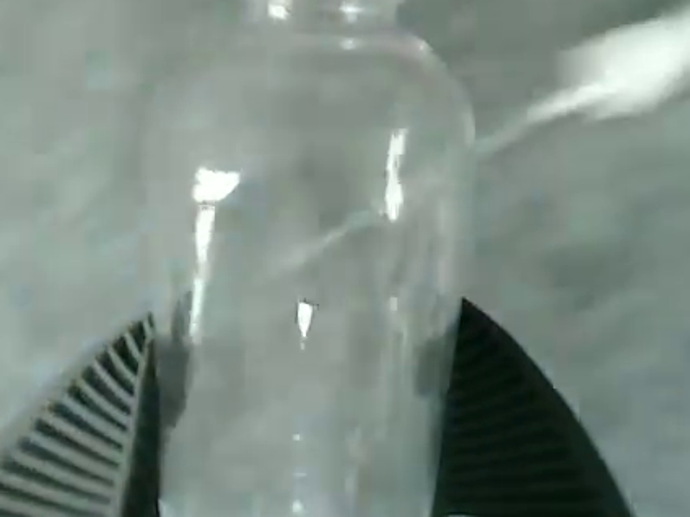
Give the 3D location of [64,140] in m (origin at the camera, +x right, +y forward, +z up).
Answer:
(-0.091, 0.231, 0.038)

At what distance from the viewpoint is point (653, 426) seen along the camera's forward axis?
24.1cm

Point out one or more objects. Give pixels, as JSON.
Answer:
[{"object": "clear uncapped plastic bottle", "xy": [310, 152]}]

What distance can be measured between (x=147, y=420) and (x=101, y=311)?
14.2cm

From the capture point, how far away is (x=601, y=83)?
224mm

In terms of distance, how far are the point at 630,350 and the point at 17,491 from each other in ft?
0.640

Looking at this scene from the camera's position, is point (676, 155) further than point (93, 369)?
Yes

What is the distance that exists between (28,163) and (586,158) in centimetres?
17.6

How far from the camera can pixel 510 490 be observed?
97 mm

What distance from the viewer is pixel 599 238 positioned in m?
0.232

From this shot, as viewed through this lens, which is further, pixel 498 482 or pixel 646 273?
pixel 646 273

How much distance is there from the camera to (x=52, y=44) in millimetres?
227

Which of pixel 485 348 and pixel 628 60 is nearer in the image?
pixel 485 348

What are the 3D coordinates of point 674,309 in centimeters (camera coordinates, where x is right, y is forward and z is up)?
(10.1, 23.5, -1.6)

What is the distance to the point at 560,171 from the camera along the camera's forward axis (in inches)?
9.02

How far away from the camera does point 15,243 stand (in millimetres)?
237

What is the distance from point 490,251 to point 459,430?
0.132 metres

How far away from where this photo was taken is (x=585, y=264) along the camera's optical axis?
23.3 cm
